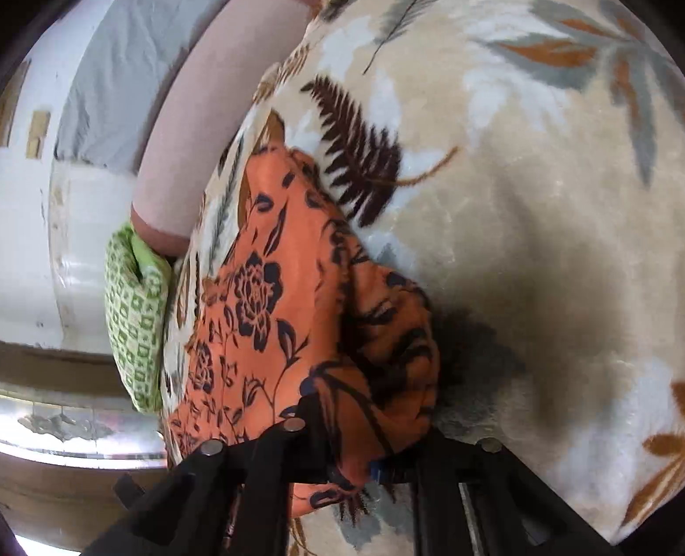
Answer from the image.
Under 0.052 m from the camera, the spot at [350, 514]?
no
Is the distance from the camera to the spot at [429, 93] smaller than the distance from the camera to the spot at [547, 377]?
no
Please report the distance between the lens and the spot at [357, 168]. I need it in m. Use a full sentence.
The z-distance from the camera to the spot at [357, 168] is 0.178 m.
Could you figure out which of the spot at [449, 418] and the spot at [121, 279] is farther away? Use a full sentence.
Between the spot at [449, 418] and the spot at [121, 279], the more distant from the lens is the spot at [121, 279].
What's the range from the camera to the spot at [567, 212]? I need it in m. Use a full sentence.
The camera sees the spot at [567, 212] at a depth of 0.070 m.
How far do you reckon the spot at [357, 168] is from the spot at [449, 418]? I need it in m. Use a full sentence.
The direct distance between the spot at [357, 168] and the spot at [449, 418] works out to 0.162 m.
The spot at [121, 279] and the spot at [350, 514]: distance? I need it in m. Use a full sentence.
The spot at [121, 279] and the spot at [350, 514] are 0.709 m apart.
